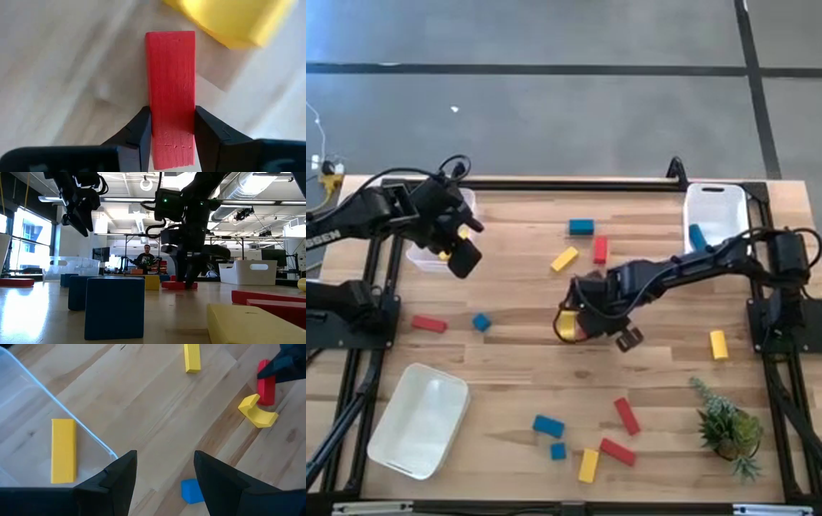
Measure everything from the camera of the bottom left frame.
### I need to point straight at the blue cube at [192, 490]. How much left/right, how much up/down, in cm?
right: 5.2 and down: 12.0

### Looking down the gripper's axis, how far ahead of the tips is the blue cube at [192, 490], in cm?
10.6

